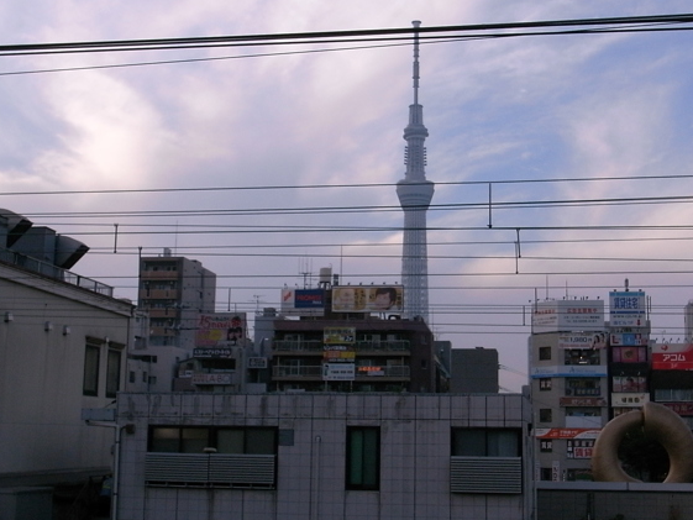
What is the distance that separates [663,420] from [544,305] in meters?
45.1

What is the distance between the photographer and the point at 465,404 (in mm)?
22952

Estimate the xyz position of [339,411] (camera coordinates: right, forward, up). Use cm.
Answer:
(-16, 2375, -384)

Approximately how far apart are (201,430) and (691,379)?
54.5m

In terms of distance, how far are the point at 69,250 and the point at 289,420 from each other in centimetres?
1328

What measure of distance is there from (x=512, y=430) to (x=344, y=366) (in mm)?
58264

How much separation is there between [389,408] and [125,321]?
15102mm

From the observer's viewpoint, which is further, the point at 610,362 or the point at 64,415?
the point at 610,362

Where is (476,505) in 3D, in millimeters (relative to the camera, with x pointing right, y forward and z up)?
(3160, 22528, -5953)

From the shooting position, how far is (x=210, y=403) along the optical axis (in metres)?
24.3

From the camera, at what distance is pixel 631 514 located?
25.9m

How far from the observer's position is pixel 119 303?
34158 mm

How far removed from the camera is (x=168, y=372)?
267ft

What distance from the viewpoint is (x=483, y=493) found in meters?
22.4

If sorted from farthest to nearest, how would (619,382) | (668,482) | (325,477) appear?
(619,382) > (668,482) > (325,477)

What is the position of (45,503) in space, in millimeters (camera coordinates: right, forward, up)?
(-7071, 22875, -5742)

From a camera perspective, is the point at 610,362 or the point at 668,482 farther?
the point at 610,362

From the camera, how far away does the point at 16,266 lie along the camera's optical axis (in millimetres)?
27874

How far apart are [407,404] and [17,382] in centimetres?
1178

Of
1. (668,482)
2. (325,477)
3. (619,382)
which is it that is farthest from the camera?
(619,382)

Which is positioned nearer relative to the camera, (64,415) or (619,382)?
(64,415)

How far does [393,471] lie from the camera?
2307 centimetres

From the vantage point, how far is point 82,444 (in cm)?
3165
